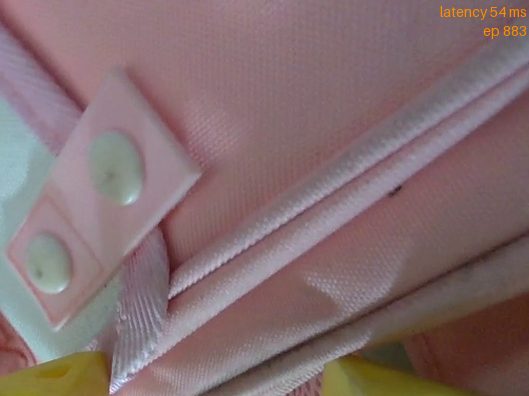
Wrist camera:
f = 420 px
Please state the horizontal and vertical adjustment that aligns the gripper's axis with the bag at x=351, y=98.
Go 22 mm to the right and 60 mm up.
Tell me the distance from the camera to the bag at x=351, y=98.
69 mm from the camera.
